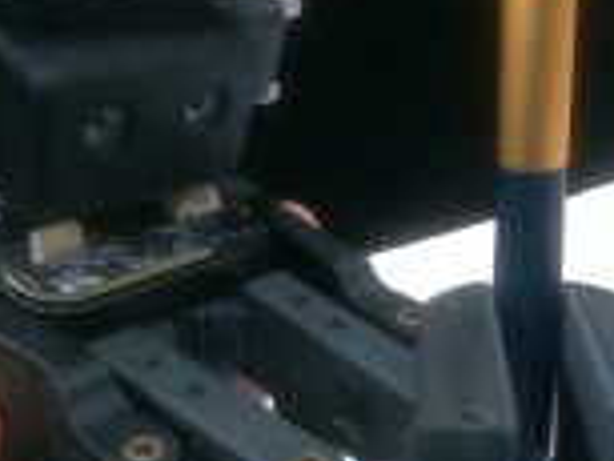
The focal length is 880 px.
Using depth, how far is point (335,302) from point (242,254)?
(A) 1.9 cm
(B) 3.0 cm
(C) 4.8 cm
(A)
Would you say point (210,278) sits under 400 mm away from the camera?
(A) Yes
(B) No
(A)
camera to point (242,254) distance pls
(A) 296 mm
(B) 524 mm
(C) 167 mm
(C)
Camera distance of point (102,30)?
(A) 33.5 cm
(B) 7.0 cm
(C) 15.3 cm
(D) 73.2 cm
(C)
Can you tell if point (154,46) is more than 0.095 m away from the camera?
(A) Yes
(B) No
(A)
